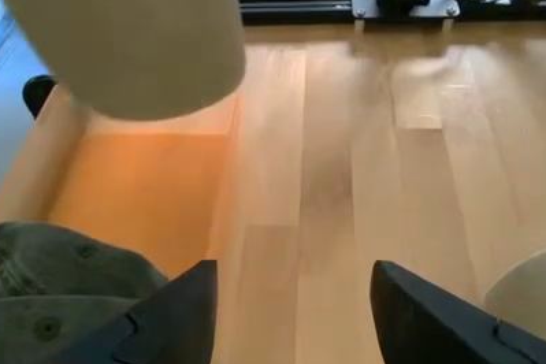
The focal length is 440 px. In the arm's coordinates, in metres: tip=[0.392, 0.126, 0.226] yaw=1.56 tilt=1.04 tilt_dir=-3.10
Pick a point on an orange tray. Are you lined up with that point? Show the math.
Orange tray: pixel (136, 178)
Going straight down, the gripper lands: below the image
Gap right in the image ≈ -0.142 m
Gap up in the image ≈ 0.244 m
Image right, in the arm's axes = (cos(yaw), sin(yaw)) = (cos(1.56), sin(1.56)) = (0.011, 1.000)
Image up, in the arm's axes = (-sin(yaw), cos(yaw)) = (-1.000, 0.011)
Move = gap right × image right + gap up × image up = -0.142 × (0.011, 1.000) + 0.244 × (-1.000, 0.011) = (-0.246, -0.139) m
Goal = tip + move = (0.392, 0.126) + (-0.246, -0.139) = (0.146, -0.013) m
Length of the move = √((-0.246)² + (-0.139)²) = 0.283 m
Lined up (within 0.02 m)? 0.283 ≥ 0.02, so no
